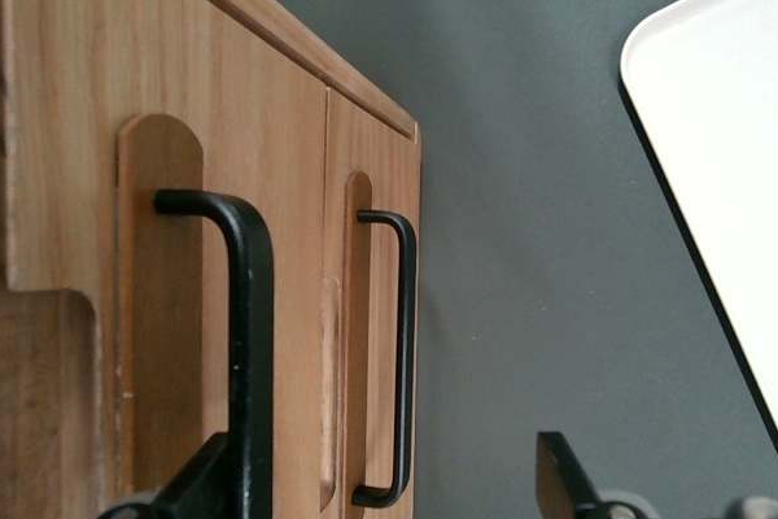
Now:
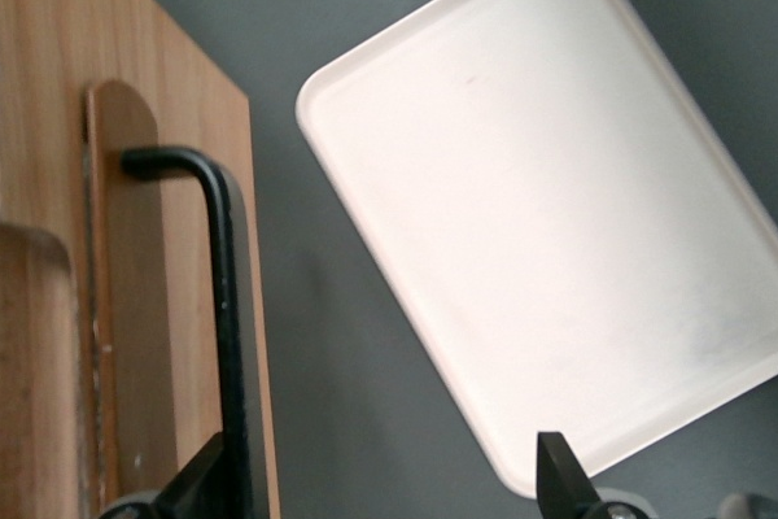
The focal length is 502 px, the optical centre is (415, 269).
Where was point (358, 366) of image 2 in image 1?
[654, 357]
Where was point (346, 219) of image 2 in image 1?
[666, 192]
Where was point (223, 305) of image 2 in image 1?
moved
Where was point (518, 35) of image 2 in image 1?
out of view
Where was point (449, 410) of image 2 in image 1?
[759, 424]
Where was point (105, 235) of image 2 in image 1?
moved
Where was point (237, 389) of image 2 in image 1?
moved
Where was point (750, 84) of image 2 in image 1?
out of view
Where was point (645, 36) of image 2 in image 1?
out of view
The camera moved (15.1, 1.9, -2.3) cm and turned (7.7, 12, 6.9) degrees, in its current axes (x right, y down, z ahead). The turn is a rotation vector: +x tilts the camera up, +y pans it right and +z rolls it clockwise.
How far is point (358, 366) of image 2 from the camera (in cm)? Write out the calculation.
In image 1: (654, 357)
Lens distortion: small
Without the rotation = (654, 357) rotated by (-7.7, -12, -6.9) degrees = (552, 397)
Shift in x = 552 - 358 = 194 px
Pixels from centre = 552 - 415 = 137 px
Depth = (focal length · move right - pixels from centre · move ahead) / shift = (502 · 15.1 - 137 · (-2.3)) / 194 = (7580.2 - (-315.1)) / 194 = 7895.3 / 194 = 40.7 cm
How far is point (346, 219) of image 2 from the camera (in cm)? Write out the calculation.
In image 1: (666, 192)
Lens distortion: small
Without the rotation = (666, 192) rotated by (-7.7, -12, -6.9) degrees = (537, 242)
Shift in x = 537 - 346 = 191 px
Pixels from centre = 537 - 415 = 122 px
Depth = (focal length · move right - pixels from centre · move ahead) / shift = (502 · 15.1 - 122 · (-2.3)) / 191 = (7580.2 - (-280.6)) / 191 = 7860.8 / 191 = 41.2 cm
